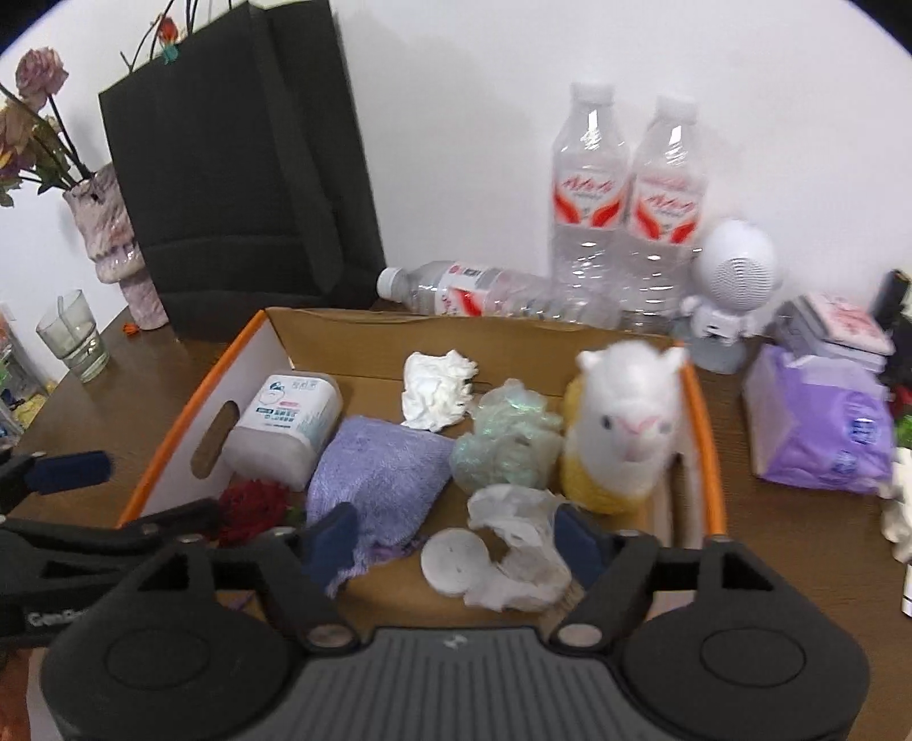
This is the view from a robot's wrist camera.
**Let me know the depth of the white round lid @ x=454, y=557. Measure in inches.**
9.1

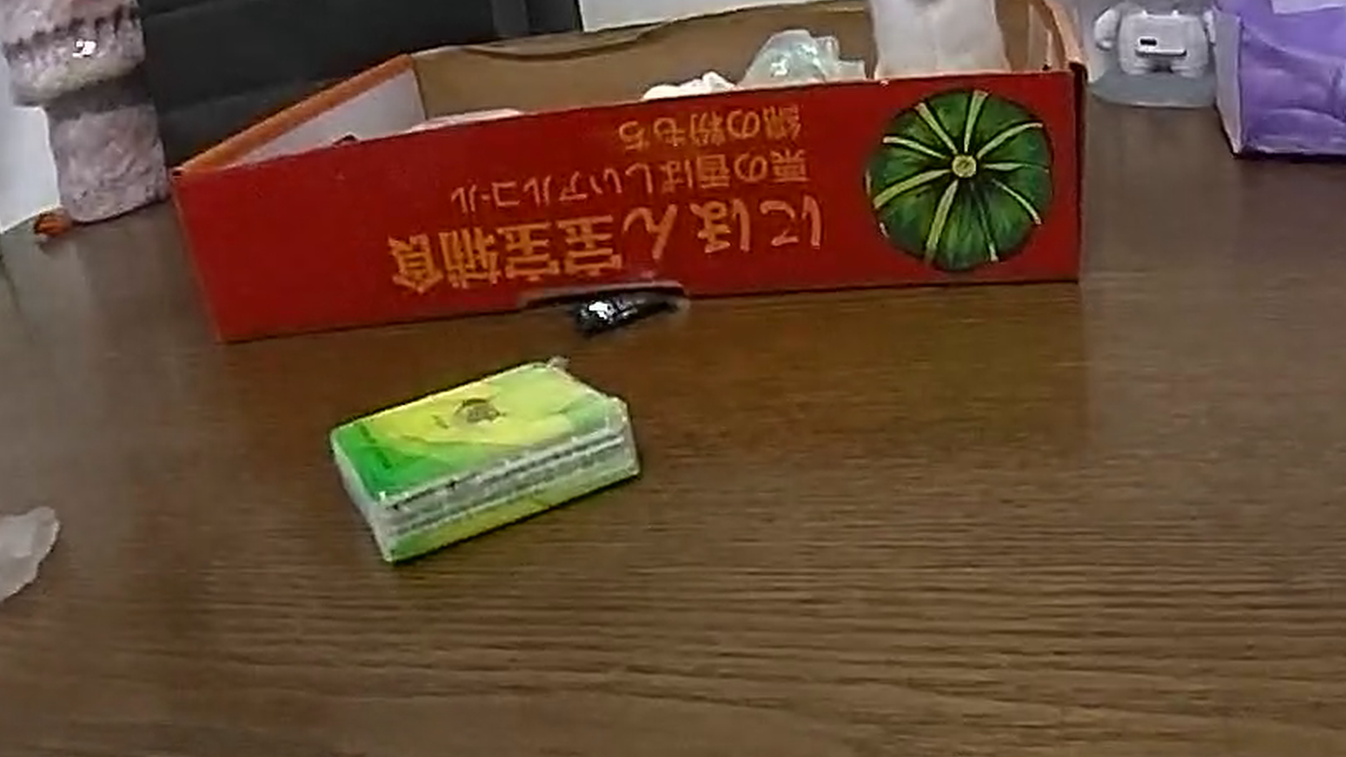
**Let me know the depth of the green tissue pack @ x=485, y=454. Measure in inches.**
11.0

